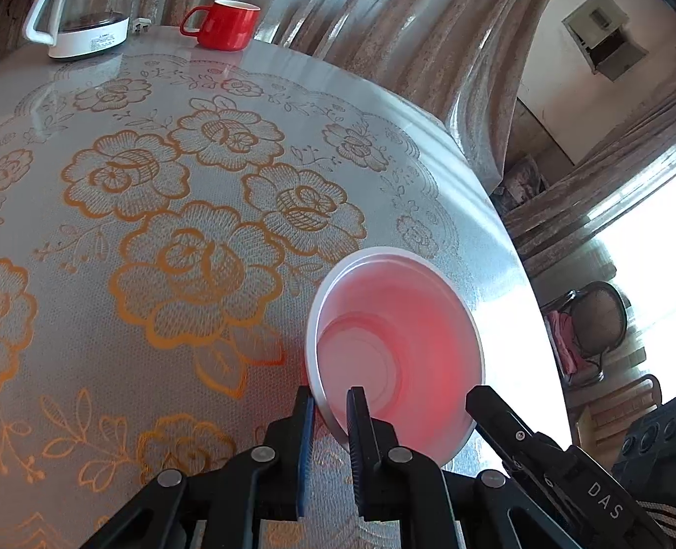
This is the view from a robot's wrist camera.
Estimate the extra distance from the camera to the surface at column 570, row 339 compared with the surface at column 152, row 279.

1.358 metres

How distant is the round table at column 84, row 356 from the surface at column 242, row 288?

0.107 metres

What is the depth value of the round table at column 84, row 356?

0.115 metres

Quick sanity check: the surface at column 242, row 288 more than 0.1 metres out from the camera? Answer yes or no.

yes

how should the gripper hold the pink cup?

pinch it gently by the rim or wall so the thin side doesn't get squashed.

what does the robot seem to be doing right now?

grasping or moving a pink cup

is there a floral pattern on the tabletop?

yes, big orange flowers

